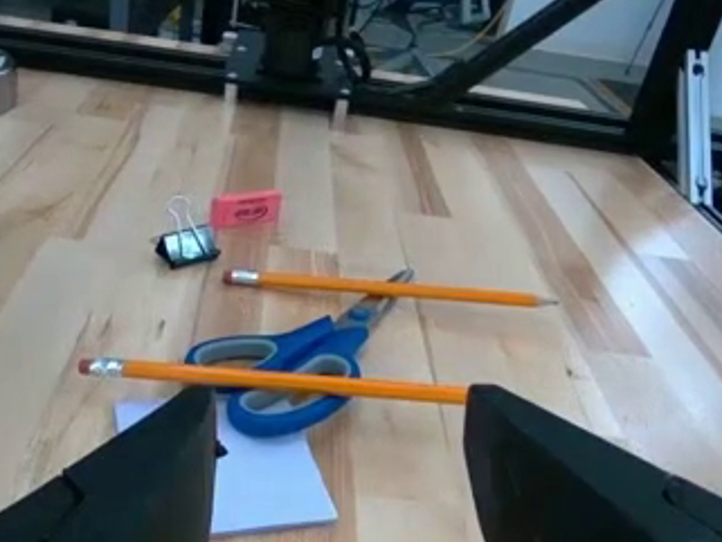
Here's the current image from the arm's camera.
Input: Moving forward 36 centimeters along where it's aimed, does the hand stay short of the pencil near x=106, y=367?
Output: no
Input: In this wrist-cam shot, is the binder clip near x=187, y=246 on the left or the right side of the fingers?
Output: Hmm, left.
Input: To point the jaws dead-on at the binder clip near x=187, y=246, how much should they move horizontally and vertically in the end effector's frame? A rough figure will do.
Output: Shift 6 centimeters left and 6 centimeters down.
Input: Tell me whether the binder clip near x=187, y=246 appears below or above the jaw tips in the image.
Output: The binder clip near x=187, y=246 appears above the jaw tips in the image.
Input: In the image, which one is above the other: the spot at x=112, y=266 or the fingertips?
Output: The spot at x=112, y=266 appears above the fingertips in the image.
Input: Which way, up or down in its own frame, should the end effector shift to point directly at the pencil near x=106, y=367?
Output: You'd move down.
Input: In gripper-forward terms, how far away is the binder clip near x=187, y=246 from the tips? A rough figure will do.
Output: Estimated 32 centimeters.
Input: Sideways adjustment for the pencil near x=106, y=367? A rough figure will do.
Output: Looks like 9 centimeters left.
